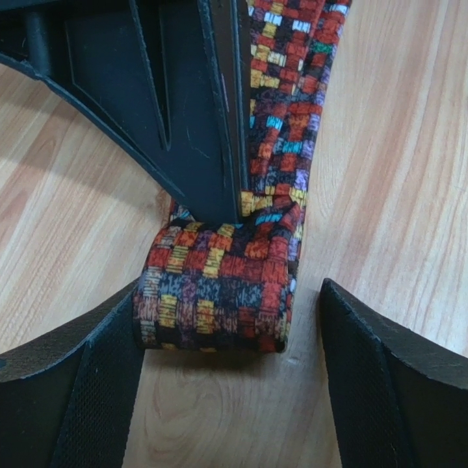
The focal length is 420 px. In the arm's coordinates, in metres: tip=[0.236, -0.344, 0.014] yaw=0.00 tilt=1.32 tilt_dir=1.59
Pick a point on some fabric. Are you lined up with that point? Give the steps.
Fabric: at (217, 283)
Spot straight below the gripper: (233, 291)
Offset right in the picture ≈ -0.003 m
Offset up in the picture ≈ -0.007 m
Picture right, in the arm's axes = (cos(yaw), sin(yaw)) = (cos(0.00), sin(0.00)) = (1.000, 0.000)
Picture up, in the arm's axes = (-sin(yaw), cos(yaw)) = (0.000, 1.000)
Move = offset right · picture right + offset up · picture up = -0.003 · (1.000, 0.000) + (-0.007) · (0.000, 1.000) = (-0.003, -0.007) m
New position = tip + move = (0.236, -0.344) + (-0.003, -0.007) = (0.233, -0.351) m
Length of the move = √((-0.003)² + (-0.007)²) = 0.008 m
Lined up (within 0.02 m)? 0.008 < 0.02, so yes
